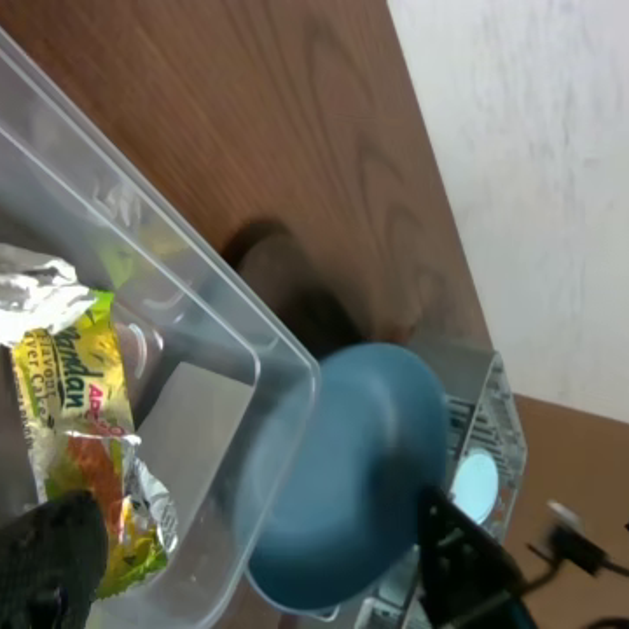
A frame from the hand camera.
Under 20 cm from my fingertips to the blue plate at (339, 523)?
No
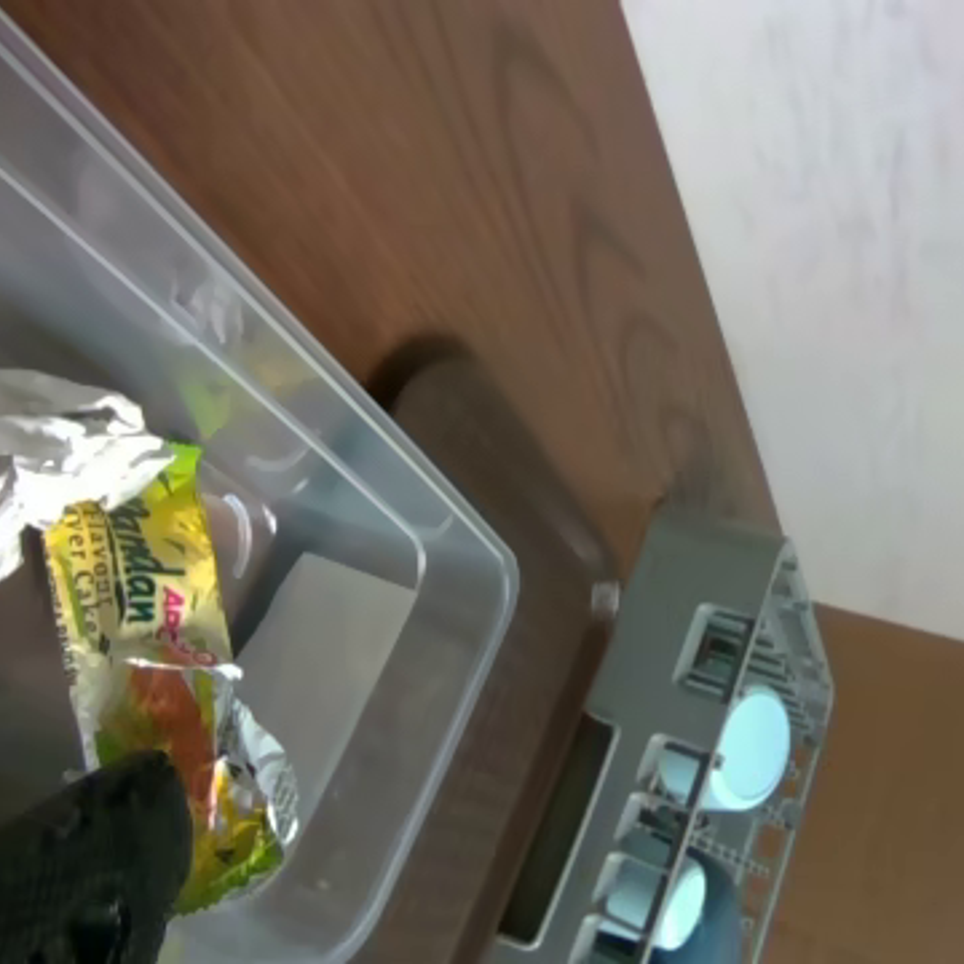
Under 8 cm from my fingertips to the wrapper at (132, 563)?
No
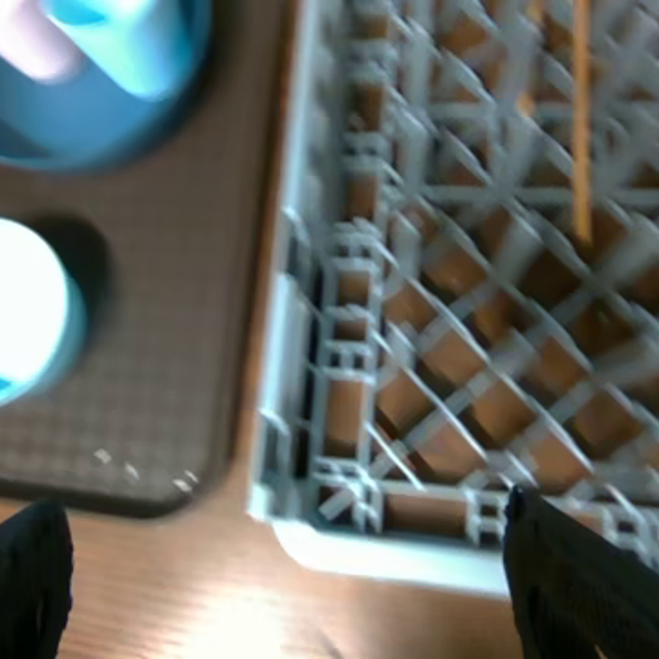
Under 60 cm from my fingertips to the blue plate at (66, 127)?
Yes
